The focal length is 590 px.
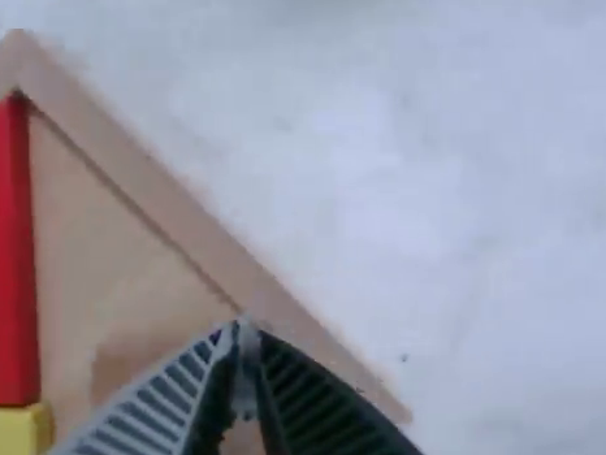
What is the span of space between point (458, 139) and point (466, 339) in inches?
1.72

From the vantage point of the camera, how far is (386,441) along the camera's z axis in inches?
3.60

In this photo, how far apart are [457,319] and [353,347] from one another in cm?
2.4

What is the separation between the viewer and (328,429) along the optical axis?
0.095 metres

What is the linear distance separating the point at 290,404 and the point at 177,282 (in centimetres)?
4.4

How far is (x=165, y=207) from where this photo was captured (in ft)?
0.404

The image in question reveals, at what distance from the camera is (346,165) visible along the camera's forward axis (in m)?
0.129

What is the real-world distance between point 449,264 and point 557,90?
43mm

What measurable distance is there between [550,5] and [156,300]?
0.345 ft

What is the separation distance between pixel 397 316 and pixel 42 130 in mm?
89

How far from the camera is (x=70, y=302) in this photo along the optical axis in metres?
0.132

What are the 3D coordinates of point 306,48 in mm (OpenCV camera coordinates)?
(1, -39, 128)

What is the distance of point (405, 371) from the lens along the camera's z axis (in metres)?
0.132

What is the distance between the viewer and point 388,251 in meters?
0.130

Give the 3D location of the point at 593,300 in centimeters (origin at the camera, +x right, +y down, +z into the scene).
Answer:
(6.2, 1.6, 13.0)

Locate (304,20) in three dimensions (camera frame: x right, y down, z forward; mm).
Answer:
(0, -45, 128)

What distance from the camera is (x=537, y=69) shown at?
0.416 ft

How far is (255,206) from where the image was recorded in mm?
131
